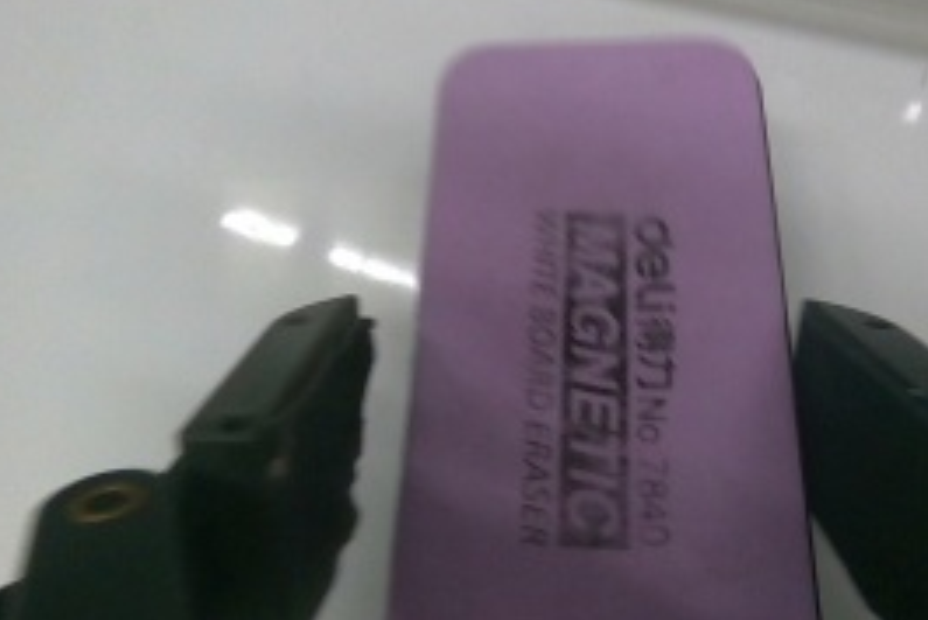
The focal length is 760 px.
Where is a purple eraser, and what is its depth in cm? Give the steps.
Pixel: (607, 579)
Opposite edges: (414, 388), (789, 388)
Span in the image = 789 - 414 = 375 px
Actual span: about 4.1 cm
Depth = focal length * actual span / span in the image = 760 * 4.1 / 375 = 8.3 cm
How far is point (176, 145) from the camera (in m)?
0.156
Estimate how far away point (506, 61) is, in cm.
10.3
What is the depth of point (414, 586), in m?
0.079
